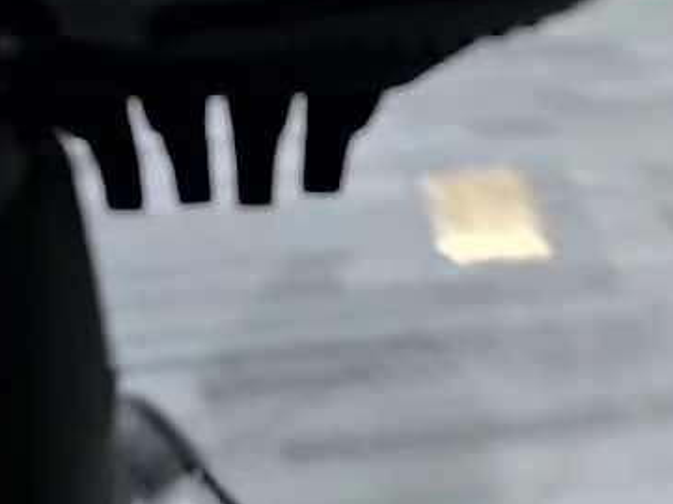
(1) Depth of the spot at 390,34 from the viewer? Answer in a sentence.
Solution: That's 0.066 m.
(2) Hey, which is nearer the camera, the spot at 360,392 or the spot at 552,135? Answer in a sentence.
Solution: The spot at 360,392 is nearer the lens.
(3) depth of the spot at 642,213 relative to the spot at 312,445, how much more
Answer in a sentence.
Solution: I'd say 0.162 m.
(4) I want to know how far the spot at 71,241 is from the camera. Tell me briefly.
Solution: Roughly 0.085 m.
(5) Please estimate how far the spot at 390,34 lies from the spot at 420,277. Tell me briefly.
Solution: Just about 0.641 m.
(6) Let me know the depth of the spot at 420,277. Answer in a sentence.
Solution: It's roughly 0.698 m from the lens.
